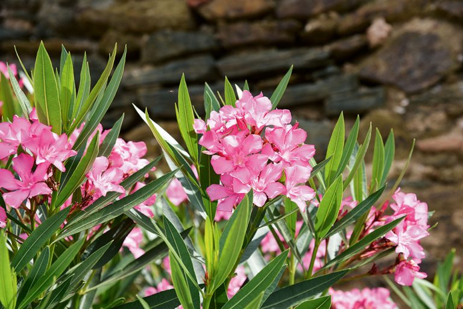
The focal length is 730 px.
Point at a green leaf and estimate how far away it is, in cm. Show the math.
Position in the image: (118, 206)
Opposite edges: (58, 238), (175, 172)
Apparent size = √((175 - 58)² + (238 - 172)²) = 134 px
Actual size ≈ 12.0 cm
Depth = focal length · actual size / apparent size = 730 · 12.0 / 134 = 65.4 cm
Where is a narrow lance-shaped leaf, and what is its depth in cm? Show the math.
Position in the image: (233, 240)
Opposite edges: (216, 288), (249, 191)
Apparent size = √((249 - 216)² + (288 - 191)²) = 102 px
Actual size ≈ 8.2 cm
Depth = focal length · actual size / apparent size = 730 · 8.2 / 102 = 58.7 cm
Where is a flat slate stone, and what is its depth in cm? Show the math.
Position in the image: (272, 61)
Opposite edges: (218, 67), (329, 55)
Apparent size = √((329 - 218)² + (67 - 55)²) = 112 px
Actual size ≈ 28.9 cm
Depth = focal length · actual size / apparent size = 730 · 28.9 / 112 = 188.4 cm
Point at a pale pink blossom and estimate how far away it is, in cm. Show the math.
Position in the image: (259, 182)
Opposite edges: (233, 182), (284, 185)
Apparent size = √((284 - 233)² + (185 - 182)²) = 51 px
Actual size ≈ 4.4 cm
Depth = focal length · actual size / apparent size = 730 · 4.4 / 51 = 63.0 cm
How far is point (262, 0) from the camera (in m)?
1.966
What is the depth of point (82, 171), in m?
0.633
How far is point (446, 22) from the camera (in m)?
1.719
